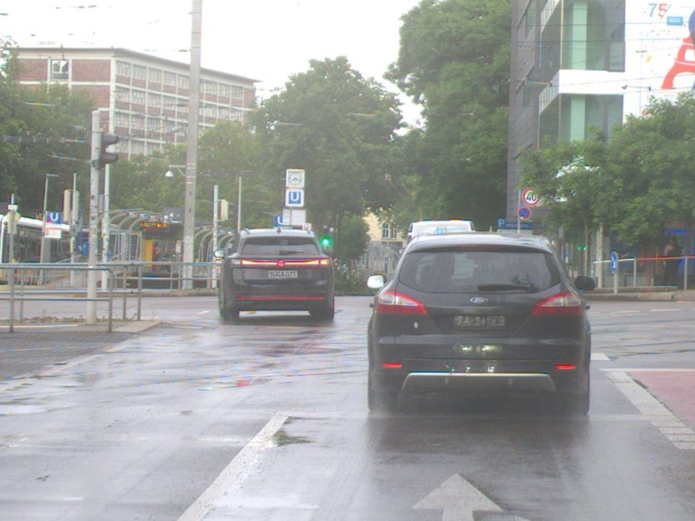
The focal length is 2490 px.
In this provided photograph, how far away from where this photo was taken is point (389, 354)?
63.0 feet

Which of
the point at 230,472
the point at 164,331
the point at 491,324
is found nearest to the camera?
the point at 230,472

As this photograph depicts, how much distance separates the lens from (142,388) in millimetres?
22106

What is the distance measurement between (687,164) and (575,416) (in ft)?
177

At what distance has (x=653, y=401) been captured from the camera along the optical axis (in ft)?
68.9

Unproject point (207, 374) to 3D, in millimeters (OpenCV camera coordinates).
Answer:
(-1381, 1111, 24631)

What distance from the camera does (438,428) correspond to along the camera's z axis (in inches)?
742

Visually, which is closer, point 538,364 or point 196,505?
point 196,505

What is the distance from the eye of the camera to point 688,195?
239ft

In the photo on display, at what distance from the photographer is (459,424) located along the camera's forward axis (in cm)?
1848

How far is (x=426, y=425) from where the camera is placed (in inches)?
739

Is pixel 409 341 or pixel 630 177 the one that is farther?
pixel 630 177

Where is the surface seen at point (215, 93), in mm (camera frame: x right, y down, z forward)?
(-3958, -4975, 75113)

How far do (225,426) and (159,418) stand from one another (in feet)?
3.23

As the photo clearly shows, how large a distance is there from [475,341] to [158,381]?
17.2ft

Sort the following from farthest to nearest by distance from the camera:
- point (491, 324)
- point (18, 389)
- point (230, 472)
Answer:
point (18, 389), point (491, 324), point (230, 472)

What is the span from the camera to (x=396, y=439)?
56.2ft

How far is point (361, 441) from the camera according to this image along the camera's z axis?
1879cm

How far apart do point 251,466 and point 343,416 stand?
12.0 feet

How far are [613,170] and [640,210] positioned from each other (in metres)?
4.39

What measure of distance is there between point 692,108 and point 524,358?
183ft

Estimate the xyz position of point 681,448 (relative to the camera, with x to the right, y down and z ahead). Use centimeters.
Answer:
(226, 126, 1676)

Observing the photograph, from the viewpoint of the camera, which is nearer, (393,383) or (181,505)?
(181,505)
